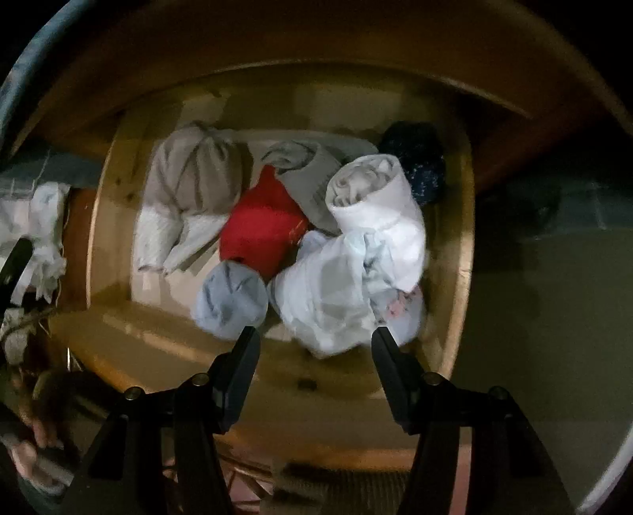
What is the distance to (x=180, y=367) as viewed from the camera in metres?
0.16

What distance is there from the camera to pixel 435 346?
16.8 centimetres

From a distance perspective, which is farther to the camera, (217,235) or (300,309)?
(217,235)

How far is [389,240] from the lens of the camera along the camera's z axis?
0.514 feet

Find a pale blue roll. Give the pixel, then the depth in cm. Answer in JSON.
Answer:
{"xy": [229, 297], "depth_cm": 16.2}

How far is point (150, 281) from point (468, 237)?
13.45 inches

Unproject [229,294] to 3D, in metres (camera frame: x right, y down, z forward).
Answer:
(-0.057, 0.018, 0.163)

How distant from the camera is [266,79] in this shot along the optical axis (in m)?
0.23

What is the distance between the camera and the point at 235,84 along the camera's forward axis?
23.6 cm

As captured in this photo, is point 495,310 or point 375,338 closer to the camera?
point 375,338

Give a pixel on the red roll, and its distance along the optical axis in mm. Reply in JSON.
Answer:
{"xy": [260, 221], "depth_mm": 188}

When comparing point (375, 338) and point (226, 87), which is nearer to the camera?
point (375, 338)

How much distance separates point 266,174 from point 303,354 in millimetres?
164

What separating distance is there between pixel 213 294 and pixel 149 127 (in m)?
0.29

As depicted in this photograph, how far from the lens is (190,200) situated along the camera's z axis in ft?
0.73

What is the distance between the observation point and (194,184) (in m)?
0.22

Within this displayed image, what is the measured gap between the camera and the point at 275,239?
0.20 metres

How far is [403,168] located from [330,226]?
7.9cm

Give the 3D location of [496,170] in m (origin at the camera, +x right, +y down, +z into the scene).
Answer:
(0.149, -0.078, 0.139)
